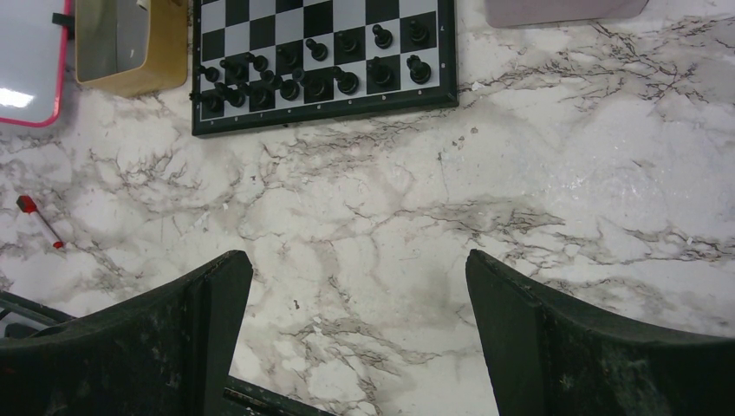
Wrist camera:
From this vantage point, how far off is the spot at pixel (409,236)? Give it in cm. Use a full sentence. The camera sees the spot at pixel (409,236) at a depth of 33.2 cm.
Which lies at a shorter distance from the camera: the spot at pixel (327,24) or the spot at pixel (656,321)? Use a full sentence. Of the spot at pixel (327,24) and the spot at pixel (656,321), nearest the camera position is the spot at pixel (656,321).
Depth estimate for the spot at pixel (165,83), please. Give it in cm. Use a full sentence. As far as I can tell, the spot at pixel (165,83) is 42.6 cm from the camera.
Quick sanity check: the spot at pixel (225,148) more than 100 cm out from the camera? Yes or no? No
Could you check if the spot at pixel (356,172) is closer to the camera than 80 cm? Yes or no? Yes
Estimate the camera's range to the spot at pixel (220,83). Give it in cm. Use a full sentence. The distance from the camera to the spot at pixel (220,83) comes out to 37.3 cm.
